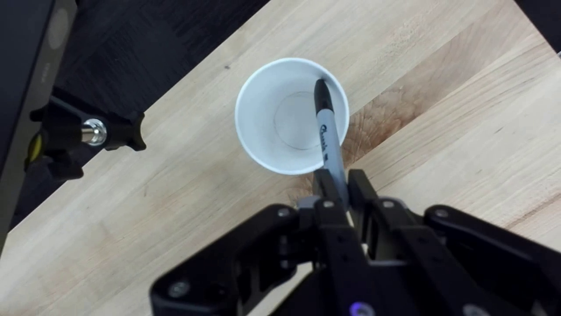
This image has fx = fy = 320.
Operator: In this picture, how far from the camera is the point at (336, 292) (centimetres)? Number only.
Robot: 7.3
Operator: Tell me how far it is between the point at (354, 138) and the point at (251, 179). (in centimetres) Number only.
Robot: 12.4
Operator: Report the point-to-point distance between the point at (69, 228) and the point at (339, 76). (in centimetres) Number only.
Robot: 38.6
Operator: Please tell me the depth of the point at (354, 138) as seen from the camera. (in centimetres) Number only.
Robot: 34.4
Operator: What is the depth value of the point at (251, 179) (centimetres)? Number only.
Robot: 36.7
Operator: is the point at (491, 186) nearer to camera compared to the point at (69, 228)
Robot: Yep.
